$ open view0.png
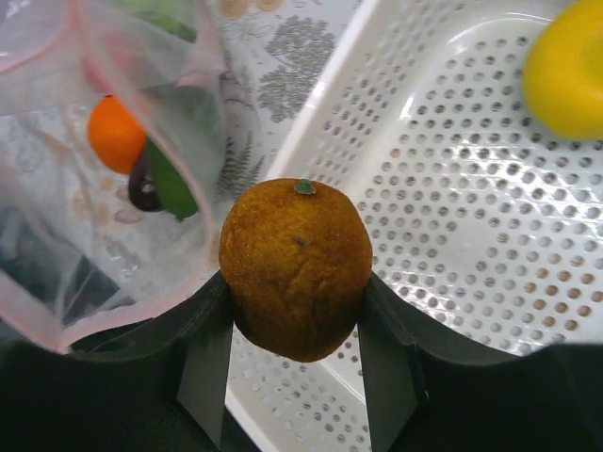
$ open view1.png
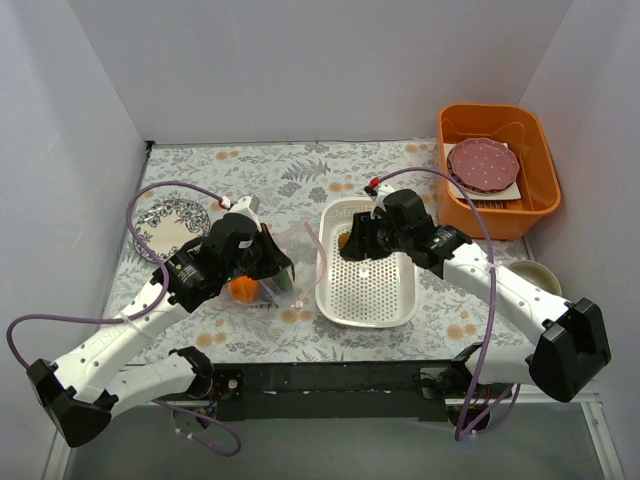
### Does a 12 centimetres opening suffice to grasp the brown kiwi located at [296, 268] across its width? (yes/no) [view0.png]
Yes.

